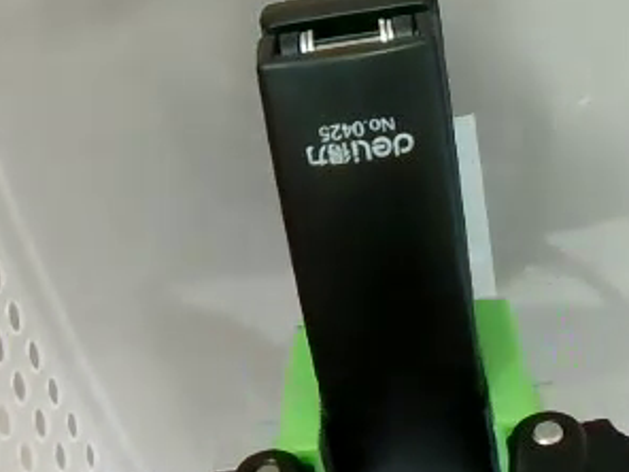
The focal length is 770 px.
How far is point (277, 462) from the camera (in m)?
0.105
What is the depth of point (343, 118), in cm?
11.0
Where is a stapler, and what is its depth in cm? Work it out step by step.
Pixel: (370, 260)
Edge pixels: (300, 307), (473, 284)
Apparent size = sqrt((473 - 300)**2 + (307 - 284)**2) = 175 px
Actual size ~ 2.7 cm
Depth = focal length * actual size / apparent size = 770 * 2.7 / 175 = 11.9 cm
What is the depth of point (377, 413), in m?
0.120
